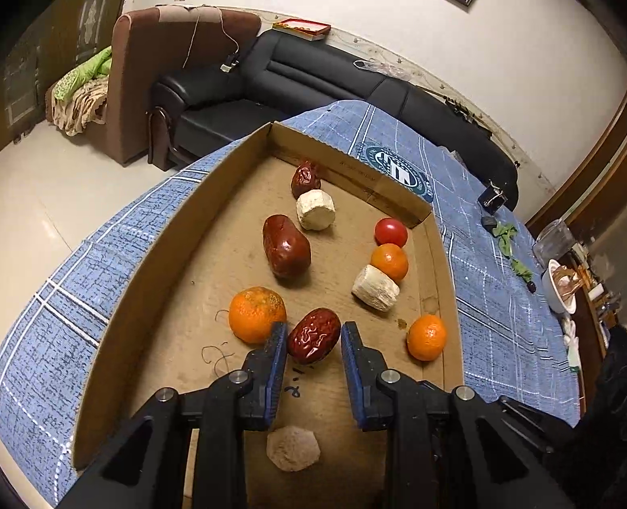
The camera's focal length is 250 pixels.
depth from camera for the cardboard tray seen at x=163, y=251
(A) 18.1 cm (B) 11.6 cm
B
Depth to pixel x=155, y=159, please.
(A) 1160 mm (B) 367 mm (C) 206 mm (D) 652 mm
A
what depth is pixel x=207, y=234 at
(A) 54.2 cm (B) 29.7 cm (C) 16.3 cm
C
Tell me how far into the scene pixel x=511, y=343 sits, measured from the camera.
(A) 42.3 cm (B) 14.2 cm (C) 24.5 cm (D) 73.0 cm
C
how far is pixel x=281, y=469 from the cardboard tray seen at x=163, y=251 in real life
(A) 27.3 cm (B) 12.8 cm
B
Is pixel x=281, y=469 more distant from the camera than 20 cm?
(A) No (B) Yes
A
